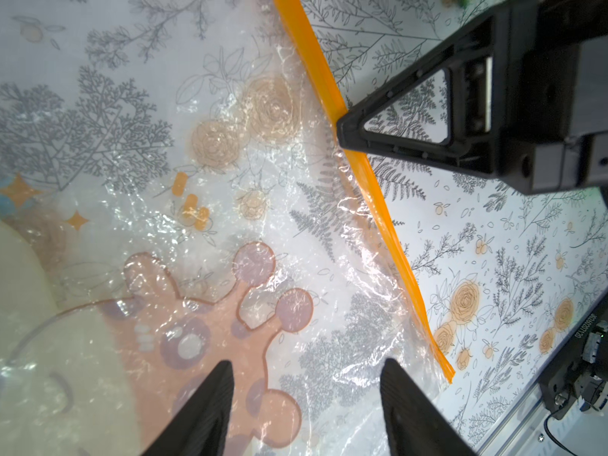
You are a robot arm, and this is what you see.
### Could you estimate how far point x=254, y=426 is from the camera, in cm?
Approximately 18.1 centimetres.

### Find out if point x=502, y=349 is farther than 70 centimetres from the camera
no

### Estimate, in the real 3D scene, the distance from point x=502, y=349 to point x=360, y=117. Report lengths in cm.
29.1 centimetres or so.

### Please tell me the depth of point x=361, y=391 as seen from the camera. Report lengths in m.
Roughly 0.214 metres from the viewpoint.

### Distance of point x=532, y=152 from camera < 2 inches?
no

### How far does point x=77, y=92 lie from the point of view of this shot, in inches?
5.0 inches.

